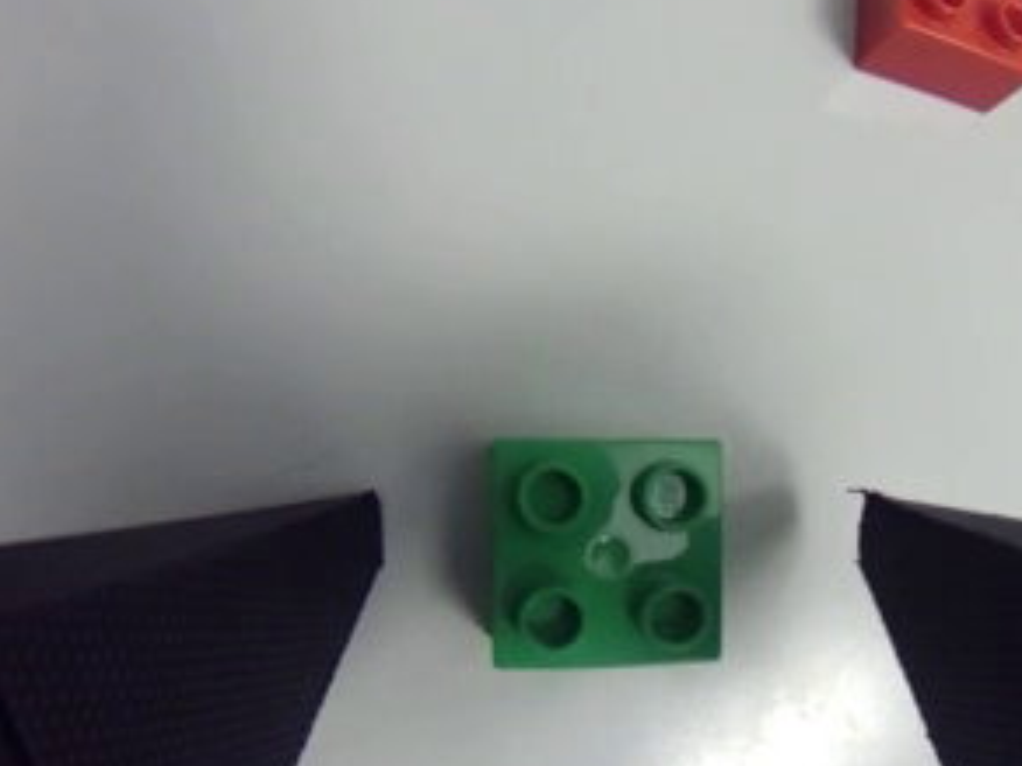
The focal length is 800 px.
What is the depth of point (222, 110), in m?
0.121
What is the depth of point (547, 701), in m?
0.114
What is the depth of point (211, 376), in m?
0.113
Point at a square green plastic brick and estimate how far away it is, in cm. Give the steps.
Location: (603, 505)
Opposite edges: (495, 554), (719, 554)
Size in the image = 719 − 495 = 224 px
Physical size ≈ 3.0 cm
Distance = focal length × physical size / size in the image = 800 × 3.0 / 224 = 10.7 cm
